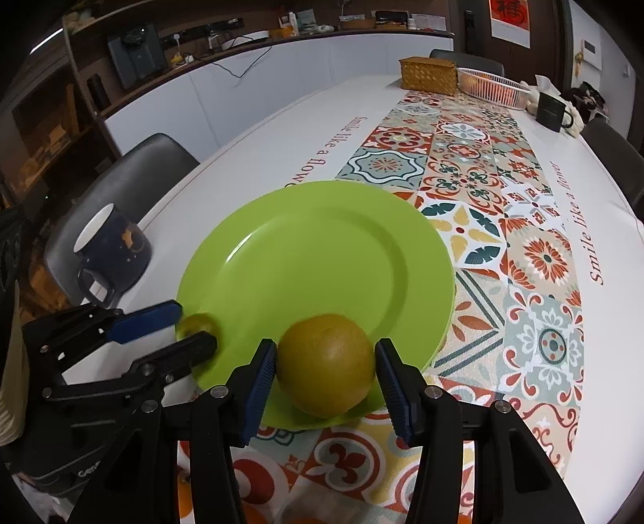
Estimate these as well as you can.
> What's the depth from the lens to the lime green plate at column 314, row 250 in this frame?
I'd say 0.208 meters.
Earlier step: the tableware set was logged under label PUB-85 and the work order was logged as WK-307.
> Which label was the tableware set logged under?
PUB-85
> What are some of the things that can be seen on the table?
A green plate, a round fruit, a dark blue mug, a black mug, a wicker basket and a white slatted basket are on the table.
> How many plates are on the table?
There is one plate on the table.
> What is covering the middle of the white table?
A runner with a colourful patterned tile design covers the middle of the table.
